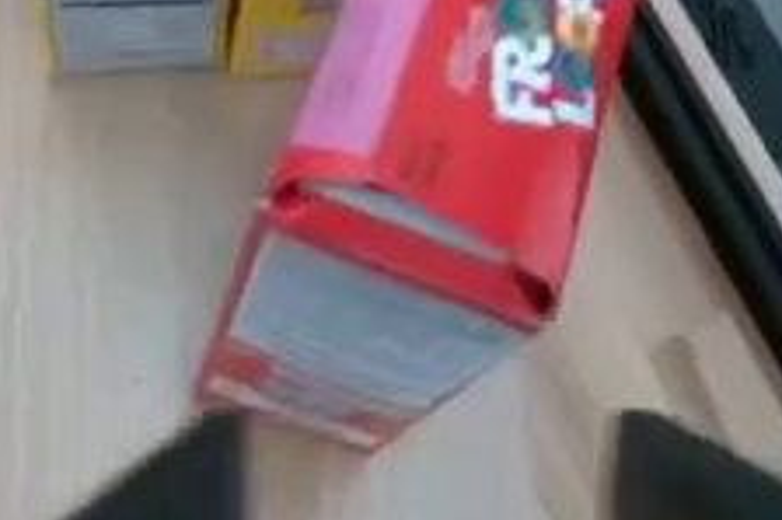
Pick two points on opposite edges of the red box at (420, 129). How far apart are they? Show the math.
True size ~ 3.7 cm
Endpoints: (310, 87), (583, 192)
Apparent size = sqrt((583 - 310)**2 + (192 - 87)**2) = 292 px
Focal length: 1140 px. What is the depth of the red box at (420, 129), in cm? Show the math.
Depth = focal length * true size / apparent size = 1140 * 3.7 / 292 = 14.4 cm
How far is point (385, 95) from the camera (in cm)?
14.2
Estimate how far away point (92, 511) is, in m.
0.081
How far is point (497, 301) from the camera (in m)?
0.147
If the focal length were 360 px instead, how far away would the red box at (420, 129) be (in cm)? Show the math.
Depth = focal length * true size / apparent size = 360 * 3.7 / 292 = 4.6 cm
